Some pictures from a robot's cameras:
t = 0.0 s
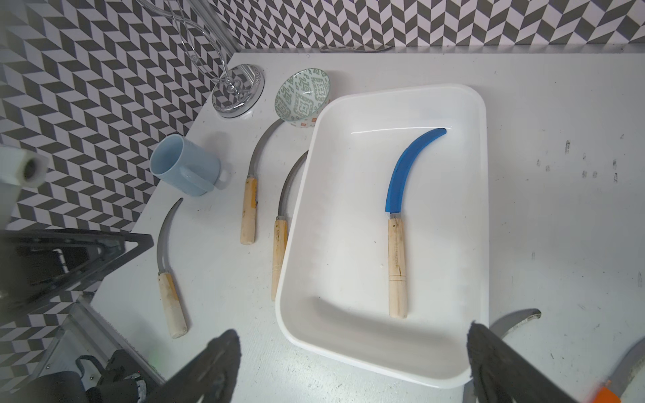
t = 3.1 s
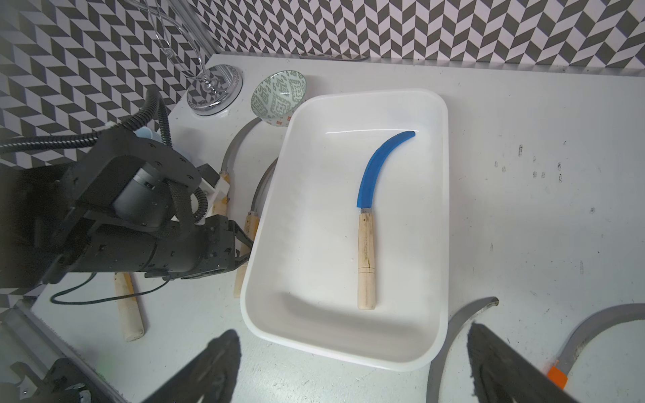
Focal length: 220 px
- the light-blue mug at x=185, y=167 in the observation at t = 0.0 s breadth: 10 cm
